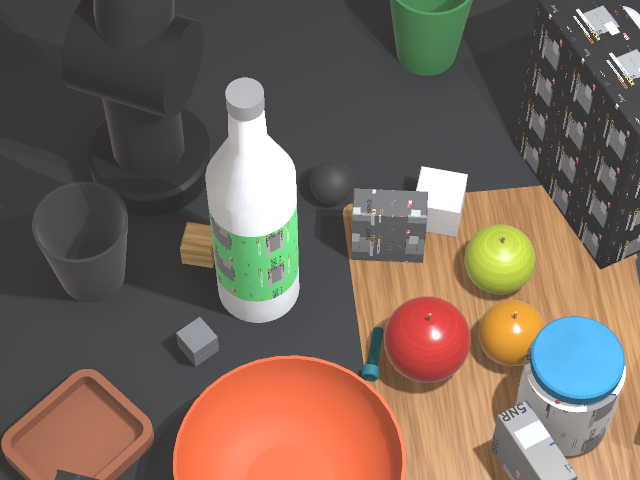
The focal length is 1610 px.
Estimate the distance from the camera to the bottle located at (x=253, y=212). Answer in meters. A rough figure will do. Answer in JSON.
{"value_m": 1.3}

How much is the distance from point (x=379, y=45) to the bottle located at (x=253, y=212)? Answer in meters. A rough figure will do. Answer in JSON.
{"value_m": 0.4}

the depth at point (x=379, y=45)? Answer in meters. A rough figure will do. Answer in JSON.
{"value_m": 1.7}

